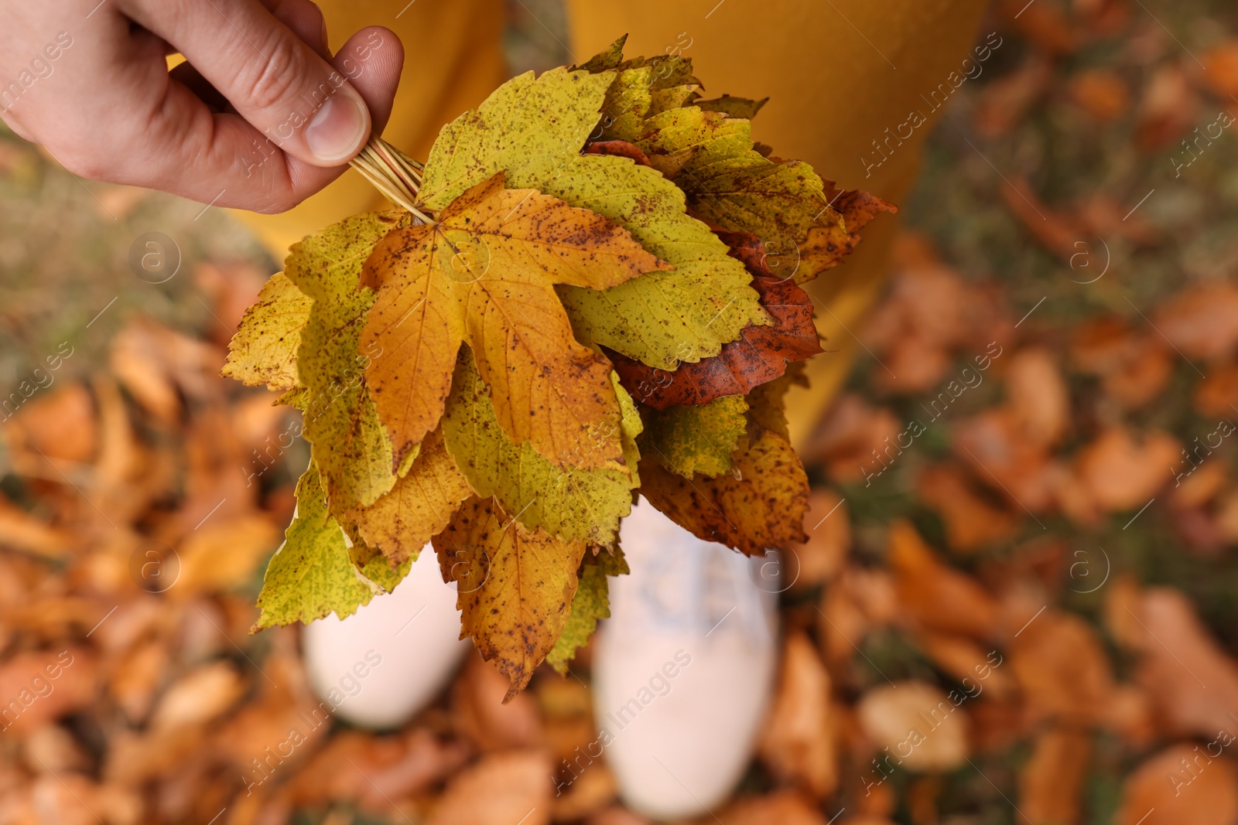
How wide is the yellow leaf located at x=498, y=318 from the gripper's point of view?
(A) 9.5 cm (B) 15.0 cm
(A)
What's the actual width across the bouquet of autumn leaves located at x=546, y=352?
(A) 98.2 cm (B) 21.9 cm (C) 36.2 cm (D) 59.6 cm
(B)
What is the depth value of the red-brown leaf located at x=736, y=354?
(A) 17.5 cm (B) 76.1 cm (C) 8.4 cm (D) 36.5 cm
(D)
